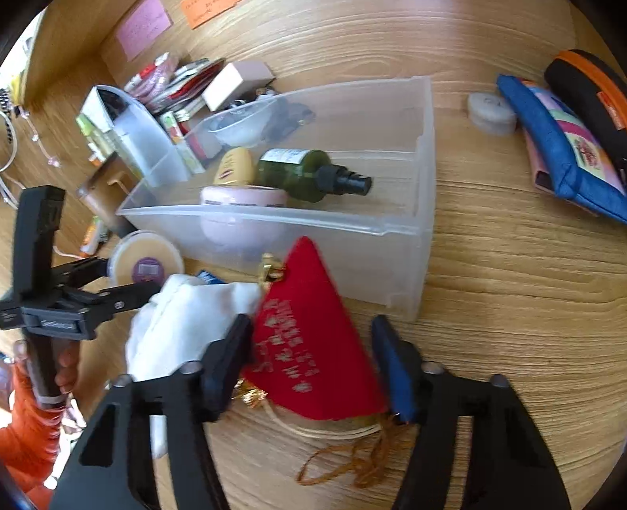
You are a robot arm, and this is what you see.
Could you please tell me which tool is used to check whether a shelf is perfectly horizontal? A spirit level
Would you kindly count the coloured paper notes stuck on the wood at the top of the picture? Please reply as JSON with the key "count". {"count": 2}
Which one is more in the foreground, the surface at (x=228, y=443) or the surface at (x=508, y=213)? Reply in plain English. The surface at (x=228, y=443), it seems.
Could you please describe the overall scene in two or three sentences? A cluttered wooden surface is seen from above, with a clear plastic container holding a few bottles and jars near the middle. Black gripper jaws reach in from the bottom around a red, cone-shaped fabric item, beside a white cloth. Assorted small items crowd the left side, and zipped cases lie at the upper right.
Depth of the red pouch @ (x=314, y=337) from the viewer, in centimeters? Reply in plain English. It's about 8.9cm away.
